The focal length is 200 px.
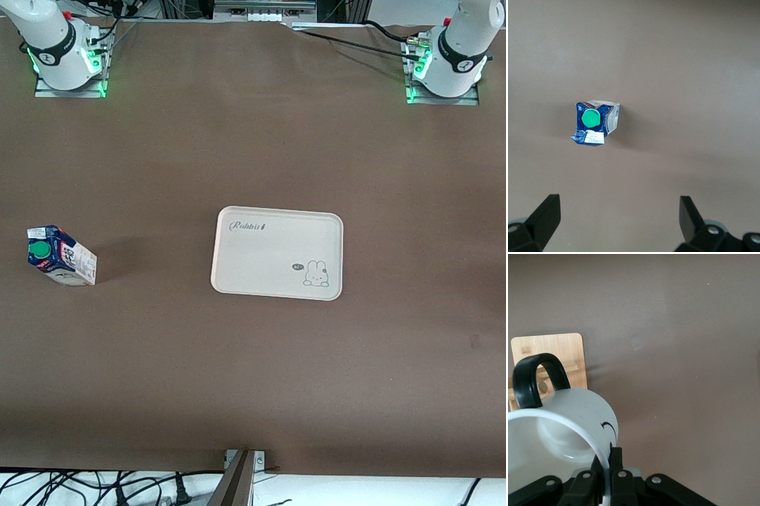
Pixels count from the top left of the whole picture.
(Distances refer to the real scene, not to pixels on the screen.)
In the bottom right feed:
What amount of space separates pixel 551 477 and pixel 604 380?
383 millimetres

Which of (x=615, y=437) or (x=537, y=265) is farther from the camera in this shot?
(x=537, y=265)

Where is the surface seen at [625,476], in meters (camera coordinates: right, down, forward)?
(-0.005, 0.055, 0.115)

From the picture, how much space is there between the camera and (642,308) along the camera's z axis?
472mm

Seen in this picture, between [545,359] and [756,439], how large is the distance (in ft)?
1.984

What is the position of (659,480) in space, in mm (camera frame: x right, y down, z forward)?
(13, 54, 108)

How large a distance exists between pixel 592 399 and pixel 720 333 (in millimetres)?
428

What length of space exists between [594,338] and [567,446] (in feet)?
1.013

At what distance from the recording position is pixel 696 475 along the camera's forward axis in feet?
1.848

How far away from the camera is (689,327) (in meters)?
0.494

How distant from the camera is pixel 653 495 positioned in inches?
4.09

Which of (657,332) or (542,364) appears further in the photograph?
(657,332)

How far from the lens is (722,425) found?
0.549 metres

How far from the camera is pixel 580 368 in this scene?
0.469 m

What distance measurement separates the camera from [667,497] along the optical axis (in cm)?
9.6

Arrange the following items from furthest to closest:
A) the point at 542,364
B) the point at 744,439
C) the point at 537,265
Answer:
the point at 744,439
the point at 537,265
the point at 542,364

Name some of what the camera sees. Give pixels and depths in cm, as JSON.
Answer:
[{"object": "cup", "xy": [545, 453], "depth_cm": 19.2}]

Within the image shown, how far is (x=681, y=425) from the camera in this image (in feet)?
1.748
